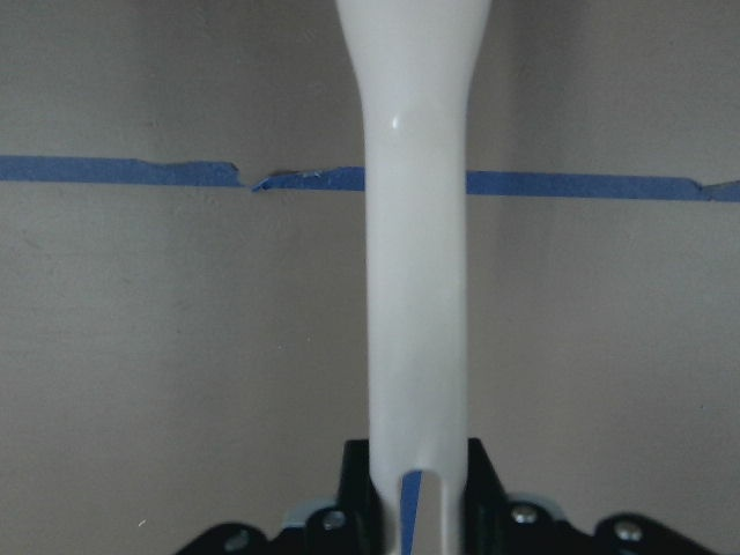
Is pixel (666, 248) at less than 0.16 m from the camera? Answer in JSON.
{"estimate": false}

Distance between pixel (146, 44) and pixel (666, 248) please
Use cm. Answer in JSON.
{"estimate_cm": 22.7}

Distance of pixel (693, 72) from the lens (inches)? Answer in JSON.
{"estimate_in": 8.0}

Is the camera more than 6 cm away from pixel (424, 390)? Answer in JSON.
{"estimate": true}

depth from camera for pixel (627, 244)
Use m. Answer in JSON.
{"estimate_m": 0.235}

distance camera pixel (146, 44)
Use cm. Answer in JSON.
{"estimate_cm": 19.0}

